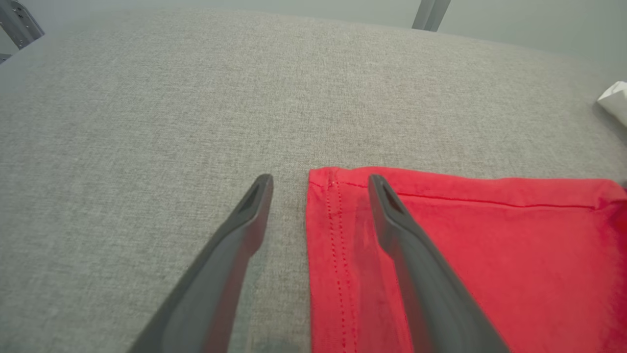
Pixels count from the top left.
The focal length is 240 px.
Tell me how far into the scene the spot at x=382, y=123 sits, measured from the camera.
16.6 centimetres.
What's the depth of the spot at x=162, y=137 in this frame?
14.7 centimetres.
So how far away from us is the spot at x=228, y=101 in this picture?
16.9 centimetres.
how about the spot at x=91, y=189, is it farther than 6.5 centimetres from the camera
Yes.
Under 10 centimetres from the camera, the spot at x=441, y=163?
No.
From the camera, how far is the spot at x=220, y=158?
14.0 centimetres.
